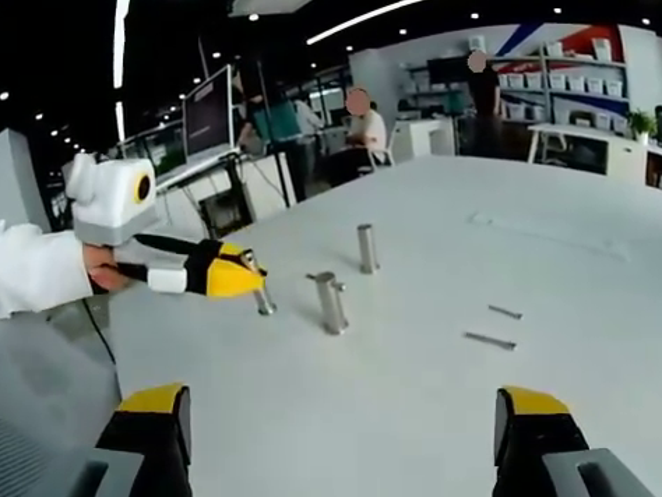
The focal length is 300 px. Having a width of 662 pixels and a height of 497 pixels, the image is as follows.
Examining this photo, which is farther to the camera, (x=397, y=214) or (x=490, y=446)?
(x=397, y=214)

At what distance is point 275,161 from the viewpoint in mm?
2009

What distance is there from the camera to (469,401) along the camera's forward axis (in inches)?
7.50

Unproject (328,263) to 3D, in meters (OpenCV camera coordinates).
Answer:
(-0.003, 0.022, 0.444)

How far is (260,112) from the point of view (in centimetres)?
183.6

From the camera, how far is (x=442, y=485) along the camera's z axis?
13.5 centimetres

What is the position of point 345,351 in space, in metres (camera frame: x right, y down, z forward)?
(0.014, 0.098, 0.273)

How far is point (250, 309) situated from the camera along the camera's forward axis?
1.208 ft

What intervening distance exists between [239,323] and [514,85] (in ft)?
18.477

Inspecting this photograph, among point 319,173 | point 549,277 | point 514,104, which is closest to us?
point 549,277

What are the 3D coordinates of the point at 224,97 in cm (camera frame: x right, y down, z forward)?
(-28.8, -41.5, 69.6)

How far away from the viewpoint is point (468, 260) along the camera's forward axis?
0.375 metres

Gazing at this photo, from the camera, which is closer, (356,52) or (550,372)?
(550,372)

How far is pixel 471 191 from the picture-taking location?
24.79 inches

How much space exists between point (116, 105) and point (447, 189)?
546.3cm

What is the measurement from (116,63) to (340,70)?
4205mm

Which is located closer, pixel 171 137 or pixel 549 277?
pixel 549 277

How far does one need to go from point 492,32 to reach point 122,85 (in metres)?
6.499

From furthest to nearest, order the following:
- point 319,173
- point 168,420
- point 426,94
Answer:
point 426,94 > point 319,173 > point 168,420

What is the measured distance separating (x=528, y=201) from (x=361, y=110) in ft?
8.327

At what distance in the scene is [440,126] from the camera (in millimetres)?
3613

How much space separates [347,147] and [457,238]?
2.754m

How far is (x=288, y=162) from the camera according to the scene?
2.153 meters
